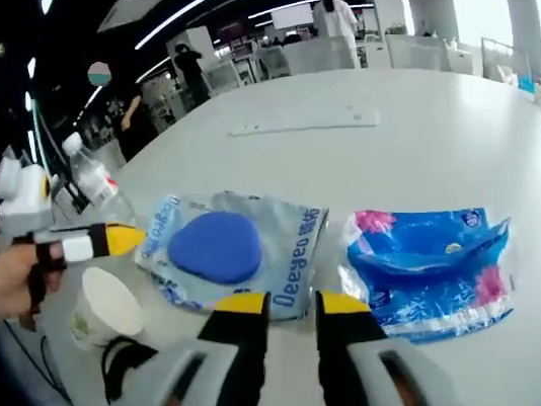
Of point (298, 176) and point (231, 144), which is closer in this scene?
point (298, 176)

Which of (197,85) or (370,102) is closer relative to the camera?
(370,102)

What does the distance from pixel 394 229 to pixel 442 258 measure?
0.052m

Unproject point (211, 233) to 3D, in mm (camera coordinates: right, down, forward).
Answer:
(-60, 30, 206)

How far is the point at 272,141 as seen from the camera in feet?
1.151

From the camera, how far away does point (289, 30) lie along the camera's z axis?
2.370 meters

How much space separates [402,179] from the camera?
0.197m

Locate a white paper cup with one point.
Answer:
(103, 308)

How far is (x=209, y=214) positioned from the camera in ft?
0.748

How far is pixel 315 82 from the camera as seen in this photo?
0.615m

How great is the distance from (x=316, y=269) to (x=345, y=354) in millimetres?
104

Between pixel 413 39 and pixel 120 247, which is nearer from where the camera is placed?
pixel 120 247

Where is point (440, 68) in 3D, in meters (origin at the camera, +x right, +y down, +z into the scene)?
(1.043, -0.856, 0.804)

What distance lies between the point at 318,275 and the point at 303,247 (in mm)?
26

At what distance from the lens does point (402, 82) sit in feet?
1.485

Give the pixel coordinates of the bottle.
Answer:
[93, 181]

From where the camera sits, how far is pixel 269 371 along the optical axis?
110 mm

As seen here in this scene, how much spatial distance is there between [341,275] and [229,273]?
0.305 ft

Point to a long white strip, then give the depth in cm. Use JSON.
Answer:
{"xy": [307, 119], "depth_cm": 37.6}

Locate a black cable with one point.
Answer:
(123, 357)

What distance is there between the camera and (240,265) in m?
0.170

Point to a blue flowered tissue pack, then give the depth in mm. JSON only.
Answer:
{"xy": [433, 267], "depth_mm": 101}
